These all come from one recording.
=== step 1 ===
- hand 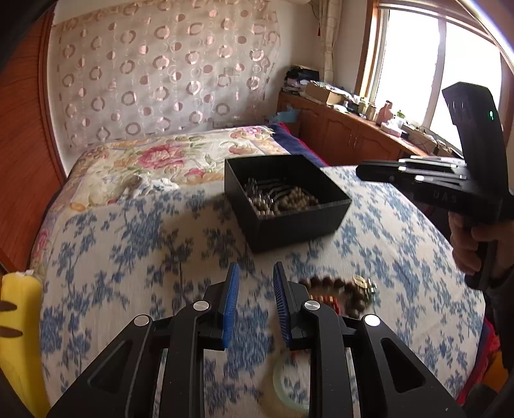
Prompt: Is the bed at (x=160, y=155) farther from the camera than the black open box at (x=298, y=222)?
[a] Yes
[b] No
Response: [a] Yes

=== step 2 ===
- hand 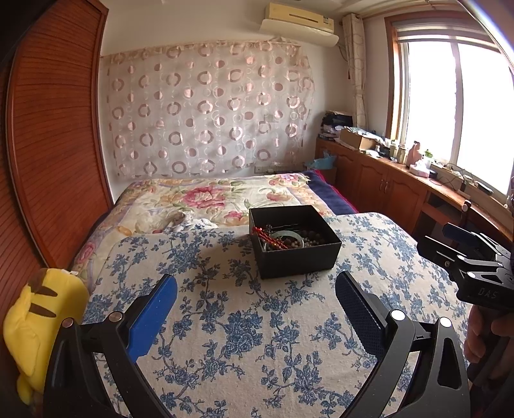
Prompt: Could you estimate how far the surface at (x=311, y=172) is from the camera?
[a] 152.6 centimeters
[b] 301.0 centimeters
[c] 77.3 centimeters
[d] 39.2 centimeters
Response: [a] 152.6 centimeters

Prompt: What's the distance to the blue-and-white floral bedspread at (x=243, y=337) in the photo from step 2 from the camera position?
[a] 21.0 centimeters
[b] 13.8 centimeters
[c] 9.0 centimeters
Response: [a] 21.0 centimeters

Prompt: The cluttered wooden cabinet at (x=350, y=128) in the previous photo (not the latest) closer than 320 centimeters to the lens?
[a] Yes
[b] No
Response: [a] Yes

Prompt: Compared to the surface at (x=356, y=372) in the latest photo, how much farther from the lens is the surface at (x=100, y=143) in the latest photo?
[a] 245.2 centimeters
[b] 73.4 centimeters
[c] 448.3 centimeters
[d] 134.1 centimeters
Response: [b] 73.4 centimeters

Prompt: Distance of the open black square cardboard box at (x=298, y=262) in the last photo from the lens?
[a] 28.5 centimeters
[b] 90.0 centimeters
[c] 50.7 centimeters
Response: [a] 28.5 centimeters

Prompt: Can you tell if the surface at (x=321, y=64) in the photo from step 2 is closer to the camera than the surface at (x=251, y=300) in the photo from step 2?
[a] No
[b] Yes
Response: [a] No

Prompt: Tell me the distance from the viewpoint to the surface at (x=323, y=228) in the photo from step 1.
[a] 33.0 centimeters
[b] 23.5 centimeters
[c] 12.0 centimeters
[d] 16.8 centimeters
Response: [b] 23.5 centimeters

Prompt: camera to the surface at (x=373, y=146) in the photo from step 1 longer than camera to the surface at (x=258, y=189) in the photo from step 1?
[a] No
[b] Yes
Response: [b] Yes

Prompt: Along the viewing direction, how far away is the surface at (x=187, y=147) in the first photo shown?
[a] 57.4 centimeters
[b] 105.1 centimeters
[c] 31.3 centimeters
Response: [b] 105.1 centimeters

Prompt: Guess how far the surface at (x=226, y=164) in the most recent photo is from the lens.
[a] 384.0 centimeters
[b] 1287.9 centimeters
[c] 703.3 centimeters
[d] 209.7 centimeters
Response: [d] 209.7 centimeters

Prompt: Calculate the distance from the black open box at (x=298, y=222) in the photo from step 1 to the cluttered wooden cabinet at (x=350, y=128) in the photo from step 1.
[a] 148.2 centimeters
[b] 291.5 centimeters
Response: [a] 148.2 centimeters

